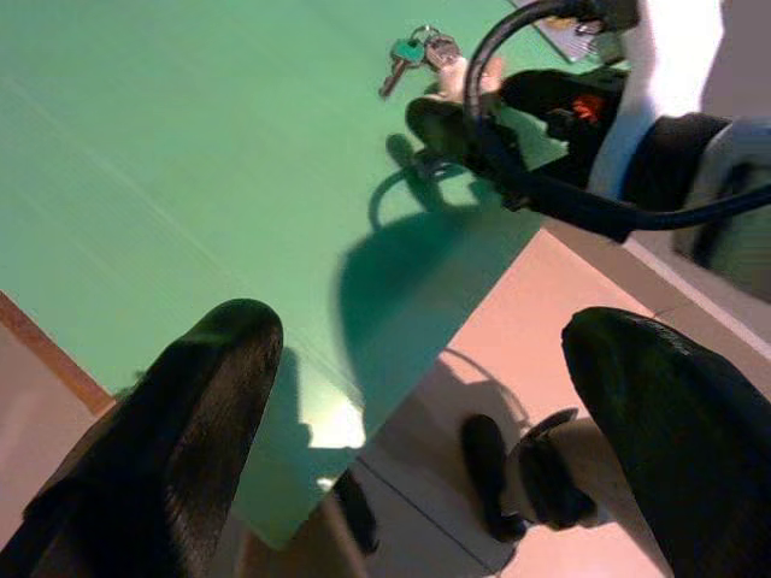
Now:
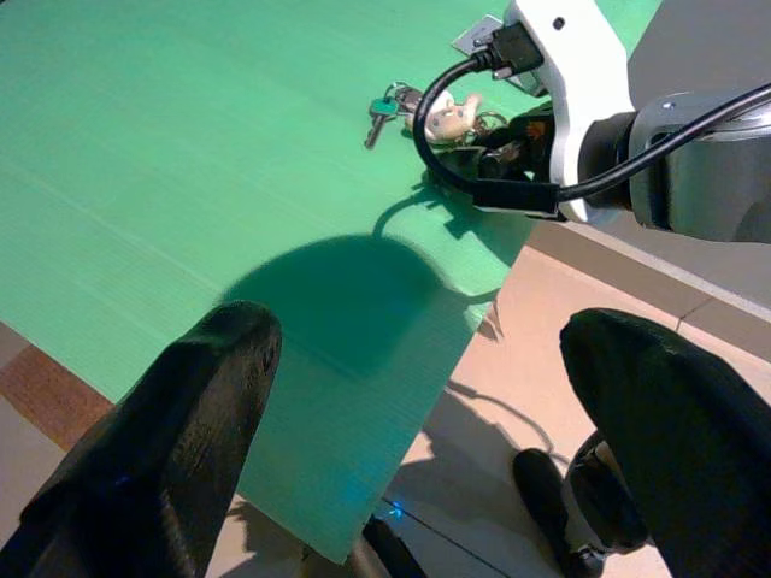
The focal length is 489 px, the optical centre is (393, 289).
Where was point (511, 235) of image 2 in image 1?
[520, 230]
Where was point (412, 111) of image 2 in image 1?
[440, 63]
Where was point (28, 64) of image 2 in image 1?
out of view
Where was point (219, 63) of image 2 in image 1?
out of view
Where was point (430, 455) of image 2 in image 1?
hidden
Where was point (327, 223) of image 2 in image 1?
[322, 179]
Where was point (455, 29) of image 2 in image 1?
out of view
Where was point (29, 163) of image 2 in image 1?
out of view
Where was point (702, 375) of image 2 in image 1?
on the gripper
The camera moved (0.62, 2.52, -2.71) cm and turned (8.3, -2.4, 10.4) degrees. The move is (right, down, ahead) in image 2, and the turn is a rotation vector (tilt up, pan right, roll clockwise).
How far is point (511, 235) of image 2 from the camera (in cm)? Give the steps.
Match in image 1: (520, 230)
Lens distortion: small
With the camera's turn undone = (520, 230) rotated by (-8.3, 2.4, -10.4) degrees = (534, 277)
Disparity in y = 277 - 235 = 42 px
Pixels from centre = 277 - 289 = -12 px
Depth = (focal length * move down - pixels from centre * move ahead) / disparity = (489 * 2.52 - (-12) * (-2.71)) / 42 = (1232.28 - 32.52) / 42 = 1199.76 / 42 = 28.6 cm
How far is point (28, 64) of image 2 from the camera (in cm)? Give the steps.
Match in image 1: out of view, so can't triangulate
Depth ~ 32.8 cm
